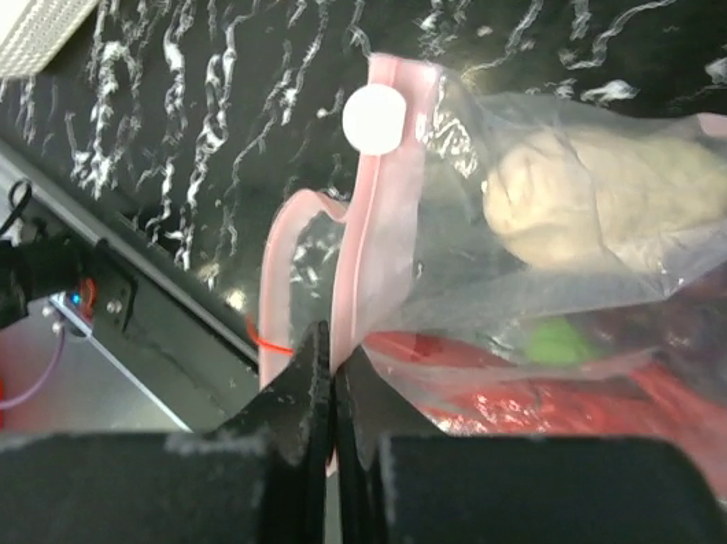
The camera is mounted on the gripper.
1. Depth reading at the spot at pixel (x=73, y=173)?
About 0.555 metres.
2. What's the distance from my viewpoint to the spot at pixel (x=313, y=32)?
About 0.376 metres.
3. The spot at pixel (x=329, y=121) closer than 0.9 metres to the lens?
Yes.
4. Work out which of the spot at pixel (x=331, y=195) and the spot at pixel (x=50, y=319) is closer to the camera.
The spot at pixel (x=331, y=195).
